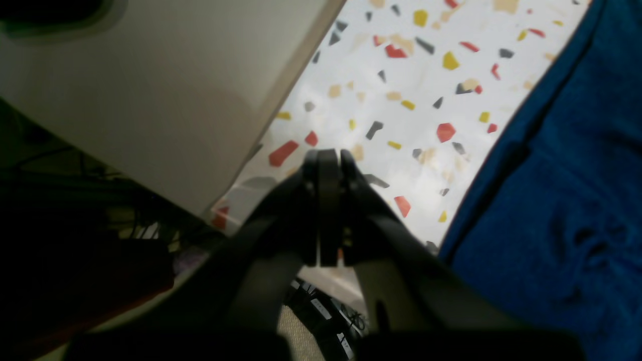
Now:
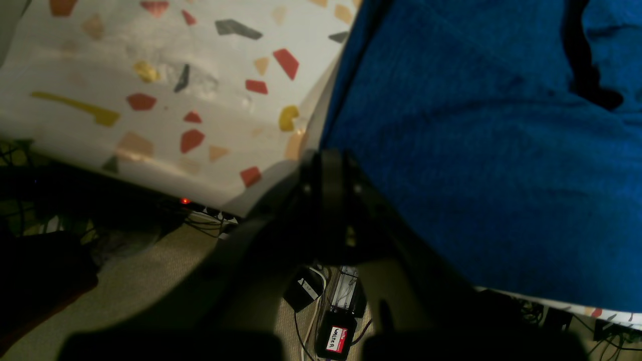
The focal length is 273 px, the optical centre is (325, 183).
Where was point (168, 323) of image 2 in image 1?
on the gripper
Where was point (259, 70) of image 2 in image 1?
hidden
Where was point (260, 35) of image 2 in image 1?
[388, 185]
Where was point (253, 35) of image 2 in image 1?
[383, 185]
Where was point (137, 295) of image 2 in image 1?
hidden
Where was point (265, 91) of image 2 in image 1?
hidden
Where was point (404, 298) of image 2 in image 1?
on the gripper
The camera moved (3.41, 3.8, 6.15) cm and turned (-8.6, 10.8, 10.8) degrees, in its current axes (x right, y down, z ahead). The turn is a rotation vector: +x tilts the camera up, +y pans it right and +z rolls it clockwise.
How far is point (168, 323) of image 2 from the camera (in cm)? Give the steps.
Match in image 1: it moves with the camera, so can't triangulate
Depth: about 5.1 cm
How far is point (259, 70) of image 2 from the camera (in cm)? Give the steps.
Match in image 1: hidden, so can't triangulate
Depth: about 12.6 cm
